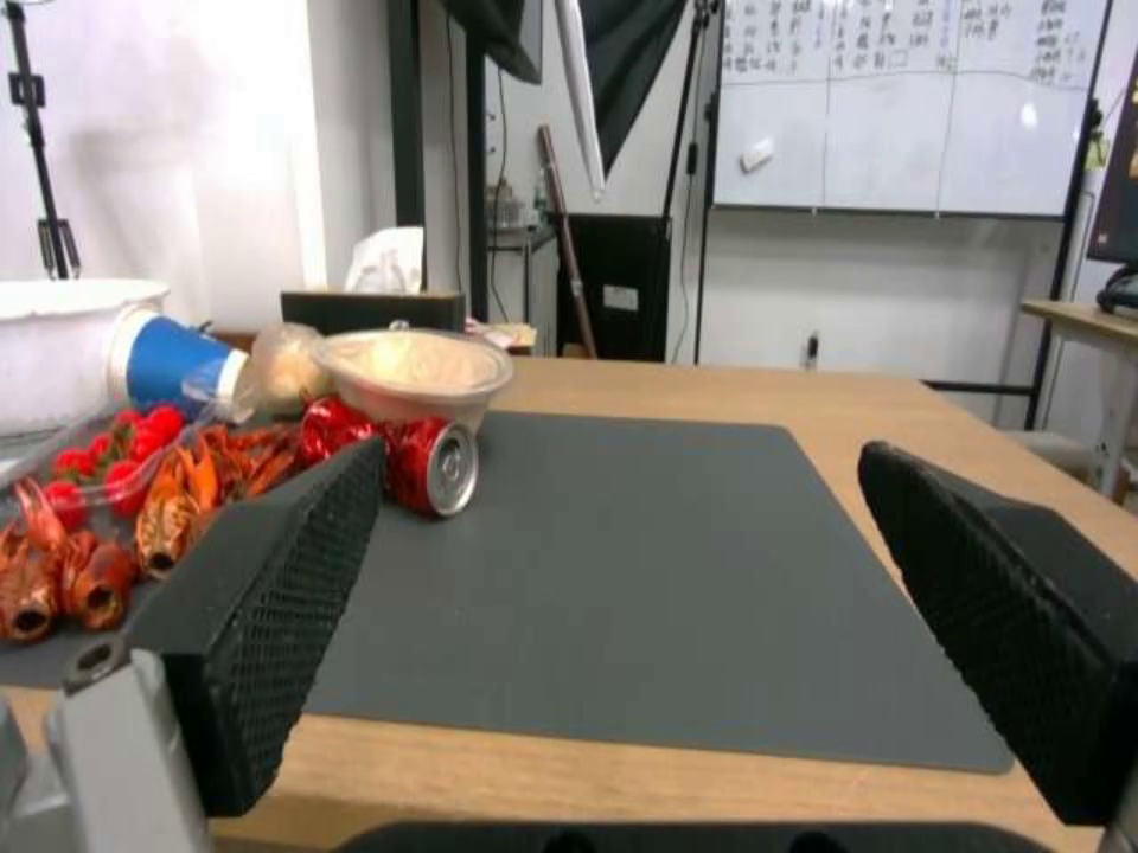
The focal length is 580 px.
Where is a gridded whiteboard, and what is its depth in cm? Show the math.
Location: (901, 107)
Endpoints: (720, 101), (1084, 109)
Apparent size = sqrt((1084 - 720)^2 + (109 - 101)^2) = 364 px
Physical size: about 142.0 cm
Distance from the camera = focal length * physical size / apparent size = 580 * 142.0 / 364 = 226.3 cm
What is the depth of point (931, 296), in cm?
279.6
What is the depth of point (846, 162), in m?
2.394
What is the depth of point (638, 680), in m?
0.290
